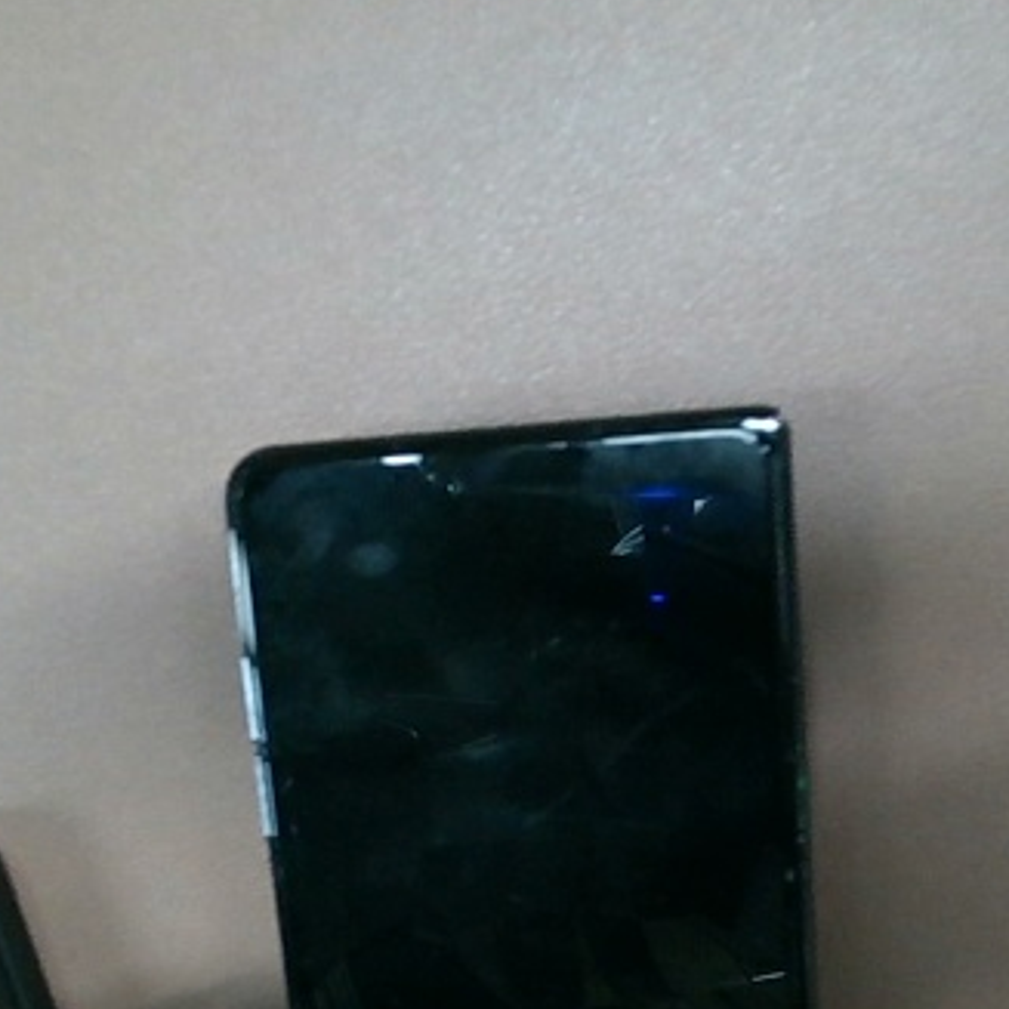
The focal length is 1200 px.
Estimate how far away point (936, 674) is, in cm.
15.8
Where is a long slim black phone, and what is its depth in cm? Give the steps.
Pixel: (523, 640)
Opposite edges: (282, 918), (806, 894)
Apparent span = sqrt((806 - 282)^2 + (918 - 894)^2) = 525 px
Actual span: about 6.7 cm
Depth = focal length * actual span / apparent span = 1200 * 6.7 / 525 = 15.3 cm
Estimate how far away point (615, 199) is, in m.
0.149
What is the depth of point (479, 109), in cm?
14.8
